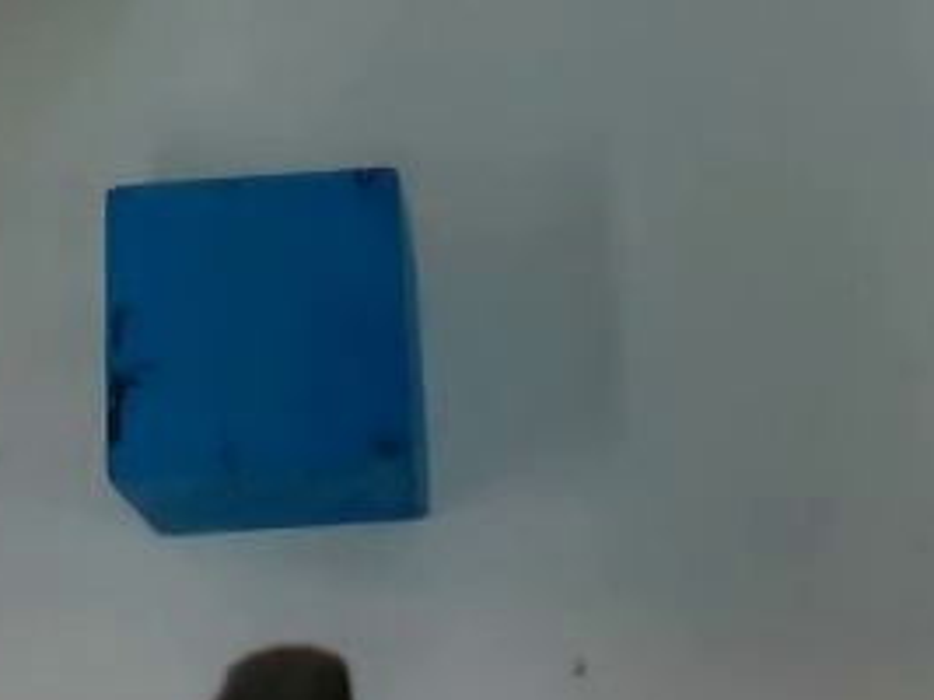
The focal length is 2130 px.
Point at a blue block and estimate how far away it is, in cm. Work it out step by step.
Pixel: (260, 292)
Opposite edges: (248, 180), (271, 526)
Size in pixels = √((271 − 248)² + (526 − 180)²) = 347 px
Real size ≈ 6.2 cm
Depth = focal length × real size ÷ size in pixels = 2130 × 6.2 ÷ 347 = 38.1 cm
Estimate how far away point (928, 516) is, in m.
0.378
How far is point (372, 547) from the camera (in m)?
0.381
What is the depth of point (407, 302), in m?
0.346
